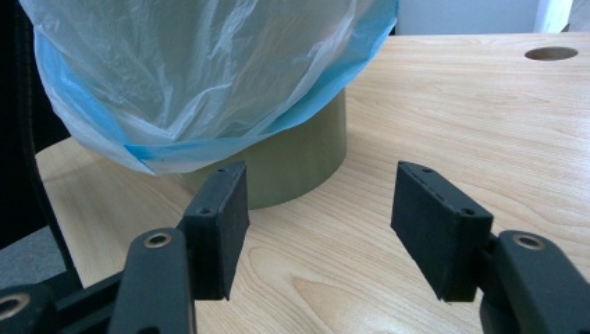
- I want to know how far pixel (337,134) is from the camera. Round it.
- about 26 centimetres
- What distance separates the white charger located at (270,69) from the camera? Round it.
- not in view
- The blue hem located at (209,146) is less than 10 centimetres from camera, true? Reply YES or NO.
- NO
- Tell me the distance from the viewpoint to pixel (554,199). Round it.
- about 19 centimetres
- For this image, determine the depth of the green bin located at (292,157). Round it.
- about 23 centimetres
